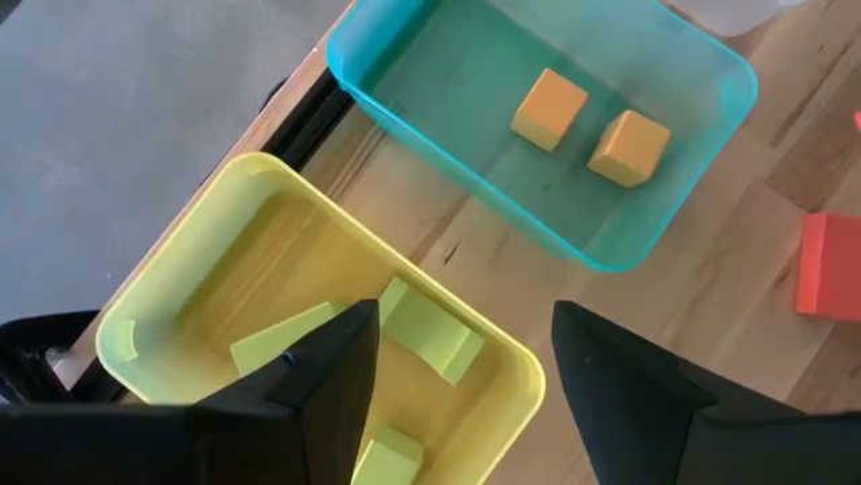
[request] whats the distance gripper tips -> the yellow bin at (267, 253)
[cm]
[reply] 19.3
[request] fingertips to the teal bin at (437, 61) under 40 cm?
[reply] yes
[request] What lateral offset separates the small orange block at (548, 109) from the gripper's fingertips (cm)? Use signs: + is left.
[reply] -5.3
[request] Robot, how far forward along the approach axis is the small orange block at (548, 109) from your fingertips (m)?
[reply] 0.158
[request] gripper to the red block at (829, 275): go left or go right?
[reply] right
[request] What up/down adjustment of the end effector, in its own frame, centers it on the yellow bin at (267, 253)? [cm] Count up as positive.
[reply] -4.0
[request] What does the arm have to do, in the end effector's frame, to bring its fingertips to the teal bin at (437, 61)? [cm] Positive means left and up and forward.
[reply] (0.8, 7.2, 20.3)
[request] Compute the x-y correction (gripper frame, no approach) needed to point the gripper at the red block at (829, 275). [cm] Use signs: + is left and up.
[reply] (-21.8, -4.5)
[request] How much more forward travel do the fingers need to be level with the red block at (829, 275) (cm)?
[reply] 13.3
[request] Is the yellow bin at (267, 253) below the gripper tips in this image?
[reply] no
